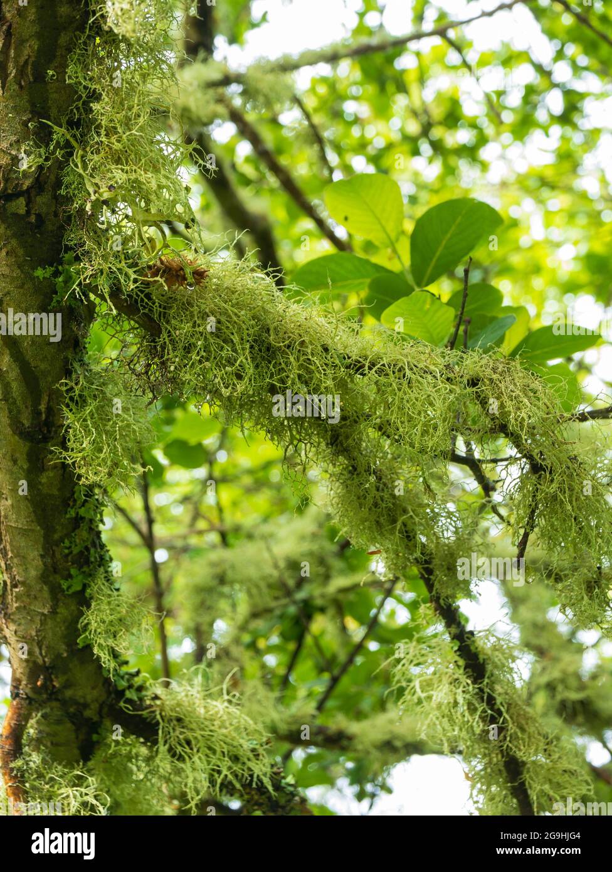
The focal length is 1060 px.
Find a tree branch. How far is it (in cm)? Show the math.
Pixel: (239, 207)
Edges: (189, 135), (283, 285)
Apparent span = sqrt((283 - 189)**2 + (285 - 135)**2) = 177 px
Physical span ~ 21.8 cm
Distance from the camera = focal length * physical span / apparent span = 1060 * 21.8 / 177 = 130.6 cm
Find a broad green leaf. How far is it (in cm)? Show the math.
Pixel: (337, 273)
Edges: (293, 276), (389, 270)
Apparent span = sqrt((389 - 293)**2 + (276 - 270)**2) = 96 px
Physical span ~ 6.8 cm
Distance from the camera = focal length * physical span / apparent span = 1060 * 6.8 / 96 = 75.1 cm
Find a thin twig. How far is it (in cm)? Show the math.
Pixel: (156, 578)
Edges: (144, 468), (168, 679)
Apparent span = sqrt((168 - 144)**2 + (679 - 468)**2) = 212 px
Physical span ~ 21.1 cm
Distance from the camera = focal length * physical span / apparent span = 1060 * 21.1 / 212 = 105.5 cm
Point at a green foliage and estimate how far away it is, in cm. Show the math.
Pixel: (448, 236)
Edges: (411, 270), (486, 203)
Apparent span = sqrt((486 - 411)**2 + (270 - 203)**2) = 101 px
Physical span ~ 6.9 cm
Distance from the camera = focal length * physical span / apparent span = 1060 * 6.9 / 101 = 72.4 cm
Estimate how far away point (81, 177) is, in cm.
60.0
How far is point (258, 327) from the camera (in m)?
0.618
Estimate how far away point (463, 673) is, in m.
0.718
